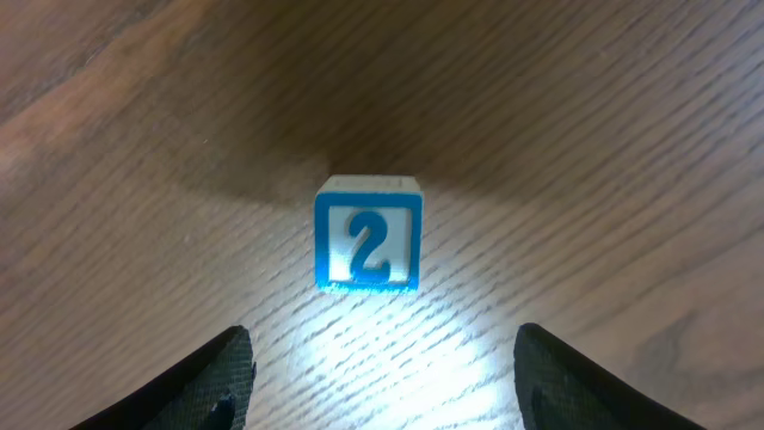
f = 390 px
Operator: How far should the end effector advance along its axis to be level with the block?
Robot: 23 mm more.
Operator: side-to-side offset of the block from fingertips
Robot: Maybe 2 mm to the left.
